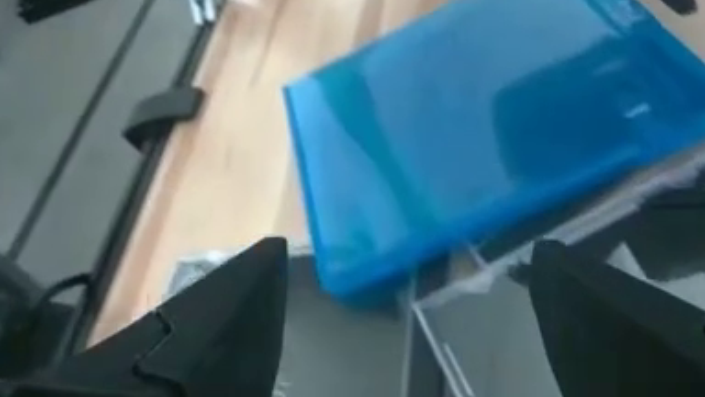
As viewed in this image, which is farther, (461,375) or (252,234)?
(252,234)

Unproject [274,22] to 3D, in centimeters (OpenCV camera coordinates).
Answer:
(-5.4, -12.1, 40.6)

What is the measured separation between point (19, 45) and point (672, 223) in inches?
112.36

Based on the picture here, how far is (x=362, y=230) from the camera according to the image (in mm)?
246

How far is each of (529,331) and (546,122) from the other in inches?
3.30

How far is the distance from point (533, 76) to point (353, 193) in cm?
9.3

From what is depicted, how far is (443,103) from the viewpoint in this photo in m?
0.269

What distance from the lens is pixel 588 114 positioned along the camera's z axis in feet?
0.768

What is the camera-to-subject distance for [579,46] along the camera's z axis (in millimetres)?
254

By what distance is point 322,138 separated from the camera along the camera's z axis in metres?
0.287

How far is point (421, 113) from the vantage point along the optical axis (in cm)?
27.1

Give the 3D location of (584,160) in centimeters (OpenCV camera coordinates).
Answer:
(8.7, -1.4, 22.3)

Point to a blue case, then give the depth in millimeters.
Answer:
(502,138), 245 millimeters

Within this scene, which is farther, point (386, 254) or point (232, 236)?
point (232, 236)

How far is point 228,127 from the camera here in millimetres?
357

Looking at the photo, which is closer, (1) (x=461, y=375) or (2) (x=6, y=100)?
(1) (x=461, y=375)

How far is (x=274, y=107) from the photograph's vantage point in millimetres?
349

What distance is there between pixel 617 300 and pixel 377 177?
183 millimetres
